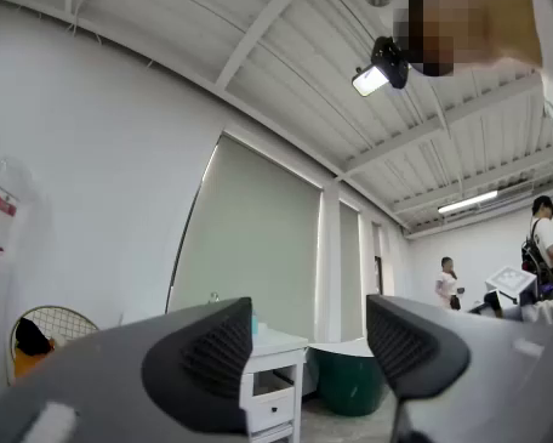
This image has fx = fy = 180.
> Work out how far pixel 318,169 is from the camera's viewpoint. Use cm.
about 237.6 centimeters
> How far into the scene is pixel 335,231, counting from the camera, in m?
about 2.276 meters
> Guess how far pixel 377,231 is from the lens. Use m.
about 3.354 meters
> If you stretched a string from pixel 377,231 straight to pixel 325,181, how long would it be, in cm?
about 182.7 centimeters
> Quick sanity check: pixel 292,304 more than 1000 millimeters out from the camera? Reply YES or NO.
YES
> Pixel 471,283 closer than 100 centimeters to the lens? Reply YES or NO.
NO
